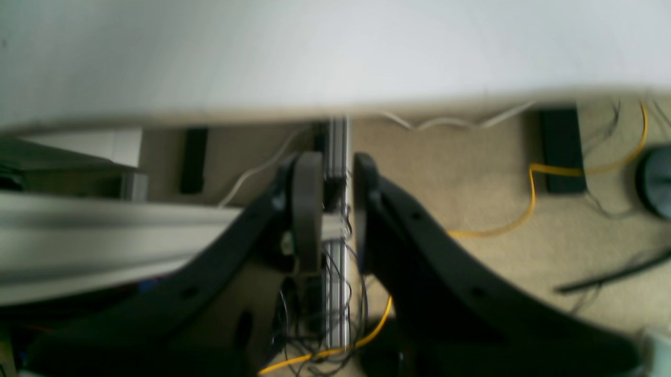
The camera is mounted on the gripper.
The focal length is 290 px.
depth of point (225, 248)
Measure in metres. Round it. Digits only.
0.07
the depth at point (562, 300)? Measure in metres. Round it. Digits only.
0.72
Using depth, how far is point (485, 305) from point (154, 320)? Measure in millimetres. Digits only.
58
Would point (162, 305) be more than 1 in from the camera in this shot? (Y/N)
Y
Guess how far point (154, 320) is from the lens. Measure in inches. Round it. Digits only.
2
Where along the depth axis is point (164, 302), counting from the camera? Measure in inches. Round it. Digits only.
2
